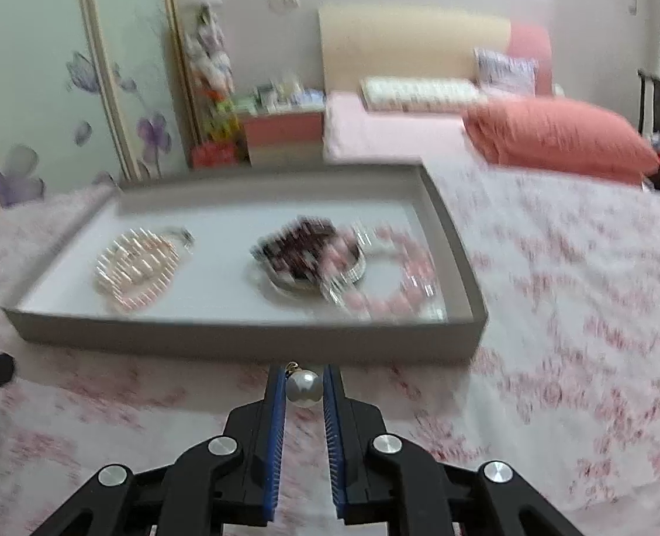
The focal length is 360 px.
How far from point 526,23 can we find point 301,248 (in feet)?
8.14

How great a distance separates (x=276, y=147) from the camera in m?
1.95

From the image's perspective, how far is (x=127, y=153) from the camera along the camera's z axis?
142.3cm

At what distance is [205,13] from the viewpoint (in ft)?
5.26

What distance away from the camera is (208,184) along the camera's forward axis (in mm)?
346

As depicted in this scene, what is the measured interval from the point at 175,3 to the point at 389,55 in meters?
1.37

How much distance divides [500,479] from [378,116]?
5.795 feet

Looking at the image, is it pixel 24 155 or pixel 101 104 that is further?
pixel 101 104

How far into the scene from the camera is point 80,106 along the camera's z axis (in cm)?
108.5

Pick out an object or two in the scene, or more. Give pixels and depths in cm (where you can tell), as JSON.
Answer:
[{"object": "dark red bead bracelet", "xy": [300, 248]}, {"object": "pearl earring", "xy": [304, 387], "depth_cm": 11.6}, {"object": "pink bead bracelet", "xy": [399, 280]}]

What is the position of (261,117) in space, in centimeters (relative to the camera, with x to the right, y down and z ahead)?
(-36.8, -83.2, 184.5)

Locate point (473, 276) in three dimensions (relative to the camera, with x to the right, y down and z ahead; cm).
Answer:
(8.1, 0.4, 19.2)

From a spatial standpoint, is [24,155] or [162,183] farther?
[24,155]

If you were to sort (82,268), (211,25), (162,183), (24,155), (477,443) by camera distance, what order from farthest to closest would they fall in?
(211,25) > (24,155) > (162,183) > (82,268) > (477,443)

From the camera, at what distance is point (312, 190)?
342mm

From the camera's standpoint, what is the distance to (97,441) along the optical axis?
5.88 inches

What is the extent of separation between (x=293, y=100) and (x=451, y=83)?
3.017 feet

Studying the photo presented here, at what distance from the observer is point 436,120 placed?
1.57 m
